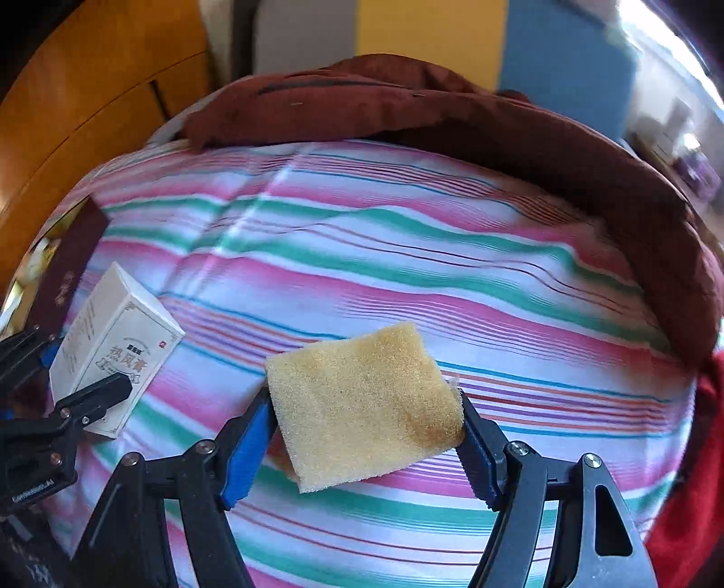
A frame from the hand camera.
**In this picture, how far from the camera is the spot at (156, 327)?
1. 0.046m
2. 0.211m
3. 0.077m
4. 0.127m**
4

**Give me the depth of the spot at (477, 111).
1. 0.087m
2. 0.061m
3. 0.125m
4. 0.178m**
4

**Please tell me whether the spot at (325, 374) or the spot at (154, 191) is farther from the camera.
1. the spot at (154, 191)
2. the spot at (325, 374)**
1

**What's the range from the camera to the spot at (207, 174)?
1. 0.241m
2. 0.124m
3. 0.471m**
1

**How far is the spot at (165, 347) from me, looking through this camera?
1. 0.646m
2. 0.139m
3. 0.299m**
2

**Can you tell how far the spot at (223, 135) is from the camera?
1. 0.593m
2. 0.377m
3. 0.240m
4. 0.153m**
3

